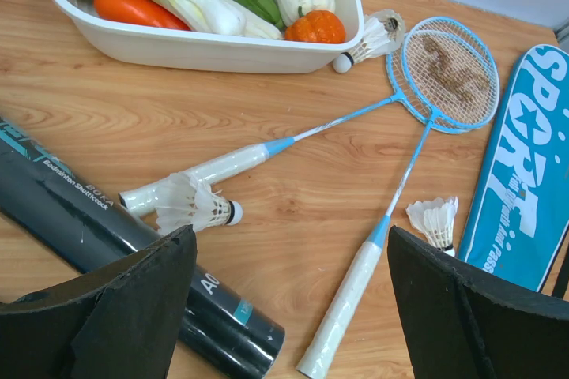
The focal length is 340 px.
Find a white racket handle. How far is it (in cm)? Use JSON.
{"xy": [319, 354], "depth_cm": 33.6}
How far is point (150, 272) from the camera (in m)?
0.100
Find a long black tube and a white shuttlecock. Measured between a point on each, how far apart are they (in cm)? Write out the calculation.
Long black tube: at (5, 167), depth ≈ 26.3 cm
White shuttlecock: at (431, 215), depth ≈ 41.9 cm
Difference across the image ≈ 39.7 cm
Depth difference = 41.9 − 26.3 = 15.6 cm
Straight-line distance = √(difference across the image² + depth difference²) = √(39.7² + 15.6²) = 42.7 cm
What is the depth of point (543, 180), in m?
0.568
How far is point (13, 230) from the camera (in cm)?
30.5
